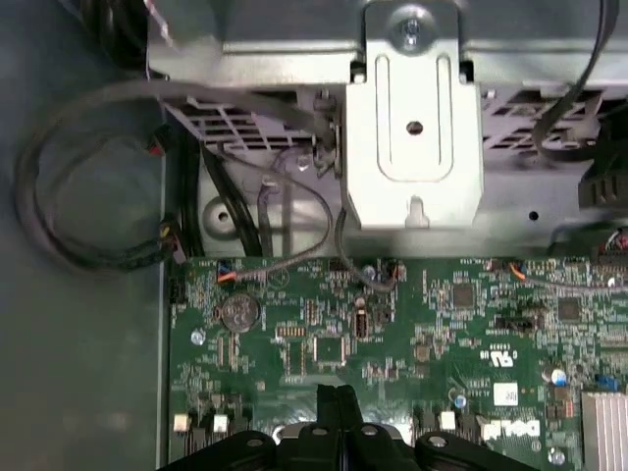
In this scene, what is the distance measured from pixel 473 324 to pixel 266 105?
16.2 centimetres

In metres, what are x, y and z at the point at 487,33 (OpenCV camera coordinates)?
(0.062, -0.074, 0.138)

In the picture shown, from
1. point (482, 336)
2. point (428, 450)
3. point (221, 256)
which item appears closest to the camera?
point (428, 450)

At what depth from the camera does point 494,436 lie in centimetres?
19.2

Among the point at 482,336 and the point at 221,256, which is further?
the point at 221,256

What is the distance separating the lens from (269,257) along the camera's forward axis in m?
0.219

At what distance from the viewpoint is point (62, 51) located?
13.0 cm

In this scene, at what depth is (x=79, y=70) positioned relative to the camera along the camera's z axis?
13.9cm

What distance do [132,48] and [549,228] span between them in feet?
0.772

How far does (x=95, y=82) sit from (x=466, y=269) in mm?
197

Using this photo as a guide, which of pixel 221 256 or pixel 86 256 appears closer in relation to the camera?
pixel 86 256

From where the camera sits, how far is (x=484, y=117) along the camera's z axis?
171 mm

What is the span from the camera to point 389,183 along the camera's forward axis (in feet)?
0.444

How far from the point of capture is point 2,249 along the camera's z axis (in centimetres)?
10.5

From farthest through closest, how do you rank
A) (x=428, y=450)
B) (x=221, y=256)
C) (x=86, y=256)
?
(x=221, y=256), (x=86, y=256), (x=428, y=450)

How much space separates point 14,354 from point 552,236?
0.259 meters

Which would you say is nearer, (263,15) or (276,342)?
(263,15)

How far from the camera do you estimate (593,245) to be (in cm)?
22.7

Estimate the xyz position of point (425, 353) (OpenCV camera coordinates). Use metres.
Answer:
(0.061, 0.062, 0.212)

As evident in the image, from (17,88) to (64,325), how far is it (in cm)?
7.6

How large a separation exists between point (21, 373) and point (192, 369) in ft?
0.359

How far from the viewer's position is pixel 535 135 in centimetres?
16.3

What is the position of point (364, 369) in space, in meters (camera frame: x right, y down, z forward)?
(0.027, 0.071, 0.213)
